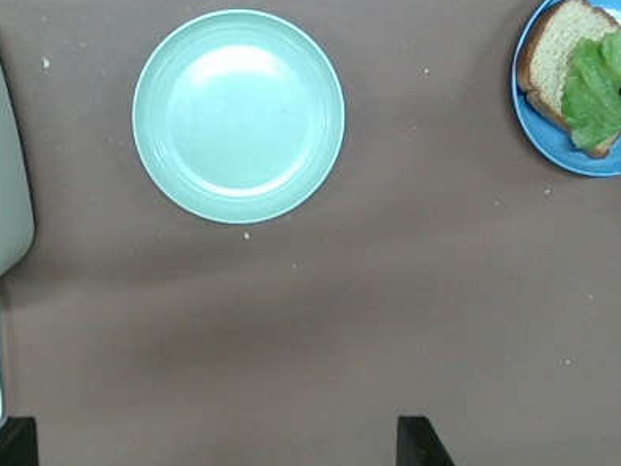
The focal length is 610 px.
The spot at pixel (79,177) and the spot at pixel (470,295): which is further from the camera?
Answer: the spot at pixel (470,295)
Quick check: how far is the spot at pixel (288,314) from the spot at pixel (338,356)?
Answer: about 72 mm
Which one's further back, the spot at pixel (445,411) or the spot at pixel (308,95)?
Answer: the spot at pixel (445,411)
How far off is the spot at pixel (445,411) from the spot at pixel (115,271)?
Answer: about 385 mm
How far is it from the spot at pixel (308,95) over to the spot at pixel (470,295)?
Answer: about 272 mm
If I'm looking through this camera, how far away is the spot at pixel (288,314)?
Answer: about 637 mm
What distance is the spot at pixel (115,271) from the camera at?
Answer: about 600 mm
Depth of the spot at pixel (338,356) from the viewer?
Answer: about 655 mm
